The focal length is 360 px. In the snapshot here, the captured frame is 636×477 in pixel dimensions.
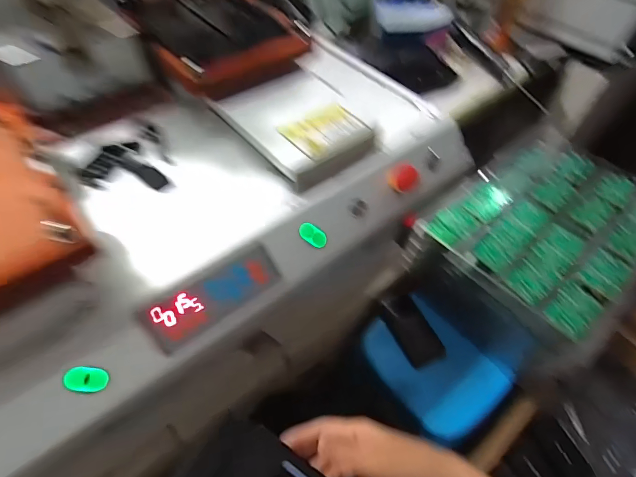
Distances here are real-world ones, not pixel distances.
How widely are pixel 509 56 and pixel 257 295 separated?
0.79 m

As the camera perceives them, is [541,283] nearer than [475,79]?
Yes

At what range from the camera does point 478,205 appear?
0.71 metres

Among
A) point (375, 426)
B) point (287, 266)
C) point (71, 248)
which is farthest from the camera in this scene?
point (375, 426)

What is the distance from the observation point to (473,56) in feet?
2.52

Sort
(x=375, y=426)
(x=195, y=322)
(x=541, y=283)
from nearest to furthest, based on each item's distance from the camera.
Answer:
(x=195, y=322)
(x=375, y=426)
(x=541, y=283)

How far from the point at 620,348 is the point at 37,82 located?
1171mm

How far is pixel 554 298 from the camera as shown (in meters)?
0.58

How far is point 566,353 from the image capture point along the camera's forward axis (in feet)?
1.84

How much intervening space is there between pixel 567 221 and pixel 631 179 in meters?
0.22

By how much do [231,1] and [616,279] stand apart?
2.457 feet

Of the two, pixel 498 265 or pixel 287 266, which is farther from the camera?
pixel 498 265

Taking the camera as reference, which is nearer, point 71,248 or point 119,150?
point 71,248

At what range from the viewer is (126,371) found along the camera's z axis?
0.902ft

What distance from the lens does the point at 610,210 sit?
686 mm

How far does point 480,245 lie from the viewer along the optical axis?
65.5cm

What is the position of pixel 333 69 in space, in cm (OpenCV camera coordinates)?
(2.5, -24.8, 54.1)

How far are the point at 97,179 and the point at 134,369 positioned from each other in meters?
0.19

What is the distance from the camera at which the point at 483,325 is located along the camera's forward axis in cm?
66.1

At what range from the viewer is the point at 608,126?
1118 millimetres

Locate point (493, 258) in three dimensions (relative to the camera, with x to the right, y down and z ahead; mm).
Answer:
(324, 37, 639)

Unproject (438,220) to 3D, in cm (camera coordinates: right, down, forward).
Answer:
(23.5, -3.3, 68.4)

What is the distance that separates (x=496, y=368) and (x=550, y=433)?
8.42 inches
